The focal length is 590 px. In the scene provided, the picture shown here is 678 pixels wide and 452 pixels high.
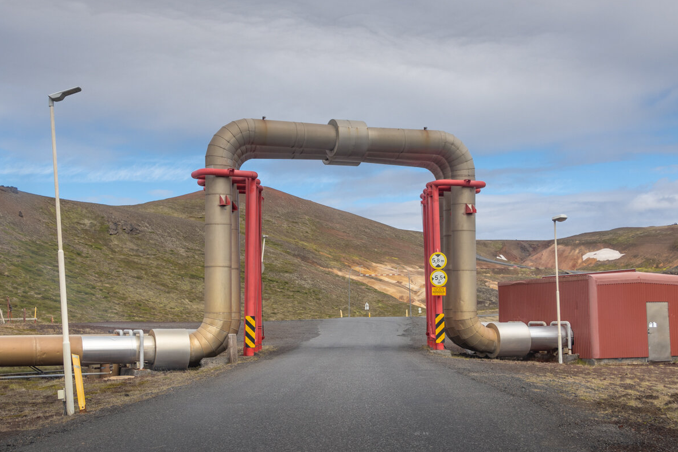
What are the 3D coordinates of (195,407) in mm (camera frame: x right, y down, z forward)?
(-2877, 3633, 11706)

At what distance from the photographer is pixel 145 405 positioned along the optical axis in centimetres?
1207

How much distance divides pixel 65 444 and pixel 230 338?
11.5 m

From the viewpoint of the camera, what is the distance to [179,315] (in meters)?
67.4

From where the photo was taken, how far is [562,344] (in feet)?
77.4

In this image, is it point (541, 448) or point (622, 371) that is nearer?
point (541, 448)

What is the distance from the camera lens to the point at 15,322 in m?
45.5

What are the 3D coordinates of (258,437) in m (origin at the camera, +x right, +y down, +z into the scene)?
(-1.26, 3.30, 9.13)

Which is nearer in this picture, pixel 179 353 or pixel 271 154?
pixel 179 353

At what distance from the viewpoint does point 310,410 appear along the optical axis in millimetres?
11094

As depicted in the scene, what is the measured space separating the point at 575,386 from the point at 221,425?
9.41 metres

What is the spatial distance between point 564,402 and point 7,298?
5823cm

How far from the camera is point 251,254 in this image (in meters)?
22.4

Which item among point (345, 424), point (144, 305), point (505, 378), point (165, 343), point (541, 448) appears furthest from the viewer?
point (144, 305)

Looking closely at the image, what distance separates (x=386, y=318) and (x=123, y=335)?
4754cm

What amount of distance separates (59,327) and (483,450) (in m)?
38.6

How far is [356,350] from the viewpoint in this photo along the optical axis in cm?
2541

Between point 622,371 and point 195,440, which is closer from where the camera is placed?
point 195,440

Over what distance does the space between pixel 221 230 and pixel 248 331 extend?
409 centimetres

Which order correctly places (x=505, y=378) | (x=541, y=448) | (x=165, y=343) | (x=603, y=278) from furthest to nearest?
(x=603, y=278) > (x=165, y=343) > (x=505, y=378) > (x=541, y=448)

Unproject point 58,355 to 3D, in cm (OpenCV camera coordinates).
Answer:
(-833, 383, 1734)

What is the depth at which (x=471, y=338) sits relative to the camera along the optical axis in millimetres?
22940

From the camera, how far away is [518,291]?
28637 mm
